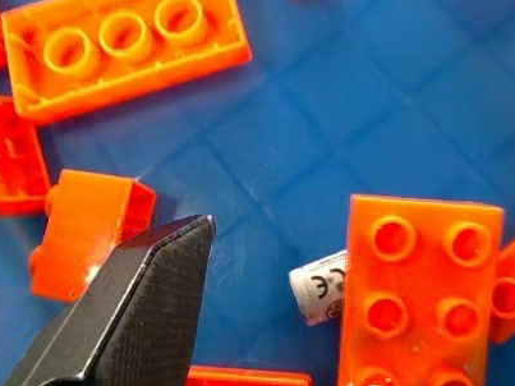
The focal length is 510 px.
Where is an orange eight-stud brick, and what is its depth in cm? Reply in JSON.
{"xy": [417, 336], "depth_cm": 10.0}
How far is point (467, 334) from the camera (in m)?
0.100
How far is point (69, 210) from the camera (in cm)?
12.0
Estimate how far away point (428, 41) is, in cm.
14.2
